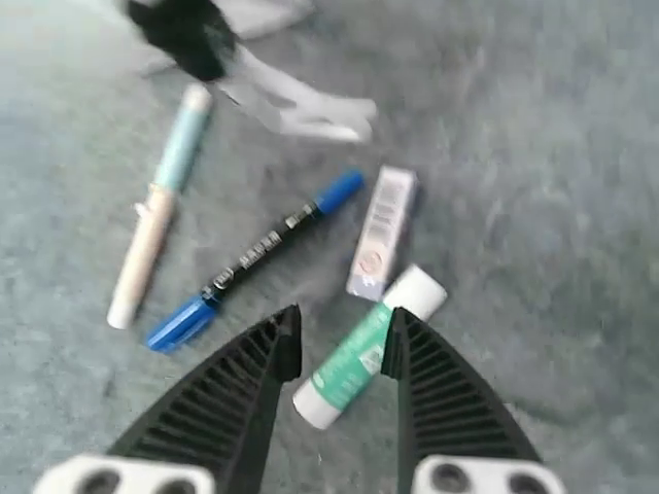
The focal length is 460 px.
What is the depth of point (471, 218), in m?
0.21
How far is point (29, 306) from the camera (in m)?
0.29
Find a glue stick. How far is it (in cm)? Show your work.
Pixel: (355, 364)
Edges: (304, 419), (432, 278)
Size in pixels = sqrt((432 - 304)^2 + (419 - 278)^2) = 190 px
True size ≈ 8.9 cm
Depth = focal length * true size / size in pixels = 460 * 8.9 / 190 = 21.5 cm
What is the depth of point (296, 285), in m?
0.23
